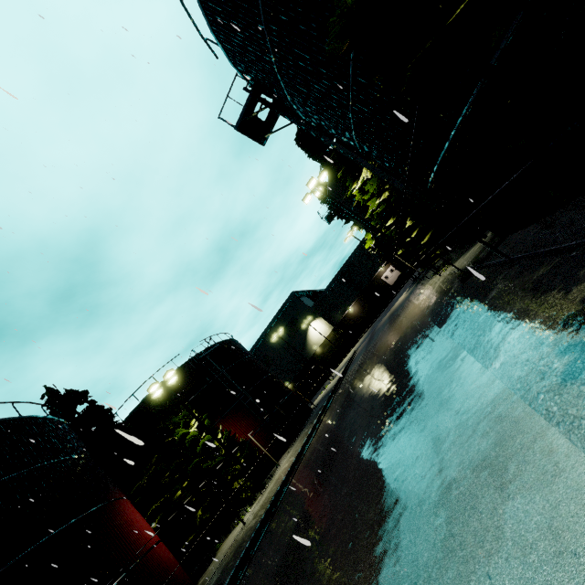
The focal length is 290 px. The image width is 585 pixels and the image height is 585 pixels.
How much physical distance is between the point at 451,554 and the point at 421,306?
1433 centimetres

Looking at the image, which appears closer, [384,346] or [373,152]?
[373,152]

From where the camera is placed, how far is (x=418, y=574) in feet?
9.75

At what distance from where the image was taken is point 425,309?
1420 cm

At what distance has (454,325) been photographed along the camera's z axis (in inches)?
303

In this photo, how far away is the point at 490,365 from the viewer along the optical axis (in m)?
4.64

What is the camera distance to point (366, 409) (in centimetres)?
1020

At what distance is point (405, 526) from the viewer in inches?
146

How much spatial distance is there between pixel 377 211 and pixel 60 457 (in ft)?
77.5

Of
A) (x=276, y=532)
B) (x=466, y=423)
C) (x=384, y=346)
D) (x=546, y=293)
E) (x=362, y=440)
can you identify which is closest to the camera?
(x=466, y=423)

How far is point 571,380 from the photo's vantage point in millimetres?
2879

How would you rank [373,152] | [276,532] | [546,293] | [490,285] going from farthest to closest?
[373,152] → [276,532] → [490,285] → [546,293]

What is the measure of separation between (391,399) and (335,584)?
480cm

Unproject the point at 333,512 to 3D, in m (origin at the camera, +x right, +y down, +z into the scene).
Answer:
(0.86, 4.64, 6.18)

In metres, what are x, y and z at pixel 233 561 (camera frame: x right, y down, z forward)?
(-2.39, 10.89, 11.84)

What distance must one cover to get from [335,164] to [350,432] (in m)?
15.5

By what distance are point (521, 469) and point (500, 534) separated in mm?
619

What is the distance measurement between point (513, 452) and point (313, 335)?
55127 millimetres

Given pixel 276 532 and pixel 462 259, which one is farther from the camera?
pixel 462 259

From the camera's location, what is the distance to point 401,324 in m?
18.2

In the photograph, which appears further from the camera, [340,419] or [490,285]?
[340,419]

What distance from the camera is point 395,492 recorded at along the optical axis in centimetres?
452

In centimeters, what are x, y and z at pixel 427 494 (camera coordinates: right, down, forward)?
(174, 261, 377)
